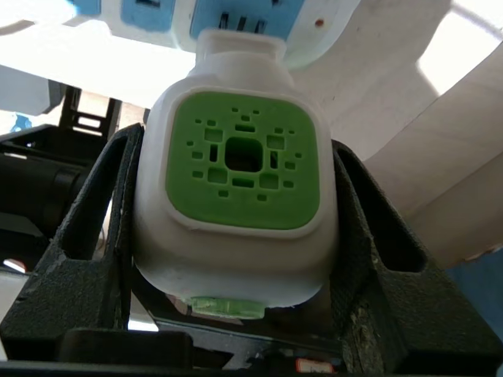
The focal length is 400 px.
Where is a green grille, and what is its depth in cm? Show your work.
Pixel: (243, 157)
Edges: (169, 152), (317, 169)
Span in the image = √((317 - 169)² + (169 - 152)²) = 149 px
True span ≈ 4.0 cm
Distance from the camera = focal length · true span / span in the image = 400 · 4.0 / 149 = 10.7 cm
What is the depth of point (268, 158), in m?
0.104
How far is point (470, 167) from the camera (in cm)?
133.1
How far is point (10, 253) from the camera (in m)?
0.369
